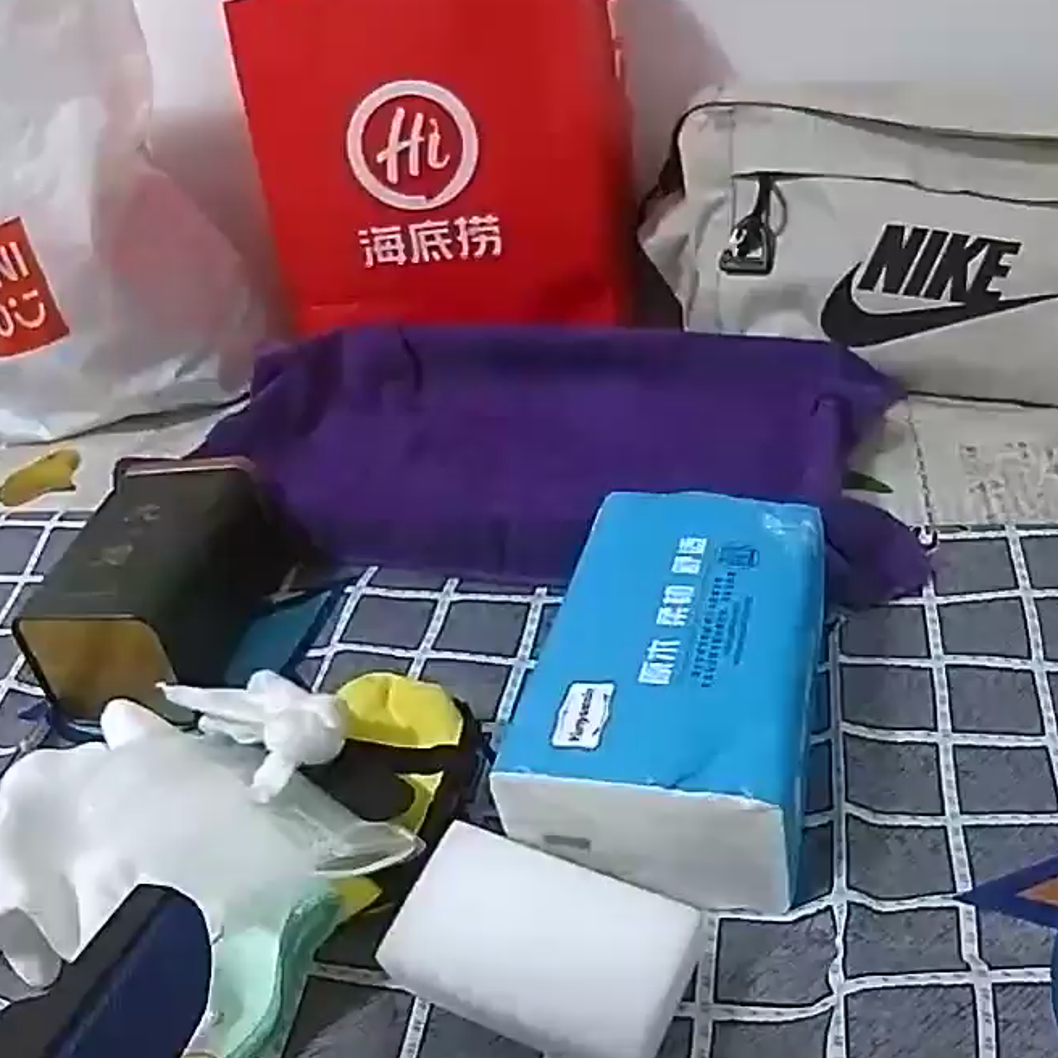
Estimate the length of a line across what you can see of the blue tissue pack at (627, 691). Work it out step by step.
Real size ≈ 8.9 cm
Edge pixels: (527, 681), (809, 711)
Apparent size = sqrt((809 - 527)^2 + (711 - 681)^2) = 284 px
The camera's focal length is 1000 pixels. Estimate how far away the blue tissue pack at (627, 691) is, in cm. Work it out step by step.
Distance = focal length * real size / apparent size = 1000 * 8.9 / 284 = 31.3 cm
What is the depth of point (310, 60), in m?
0.522
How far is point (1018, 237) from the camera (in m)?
0.520
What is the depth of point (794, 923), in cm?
29.7
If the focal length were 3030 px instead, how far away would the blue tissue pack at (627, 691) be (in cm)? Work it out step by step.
Distance = focal length * real size / apparent size = 3030 * 8.9 / 284 = 95.0 cm
